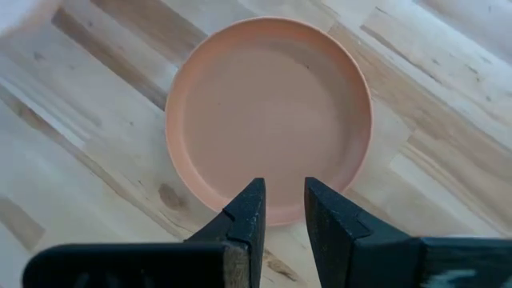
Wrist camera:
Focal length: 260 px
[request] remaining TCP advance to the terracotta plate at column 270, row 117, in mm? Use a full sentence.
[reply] Measured along the approach axis, the fingertips are short of the terracotta plate at column 270, row 117 by 148 mm.
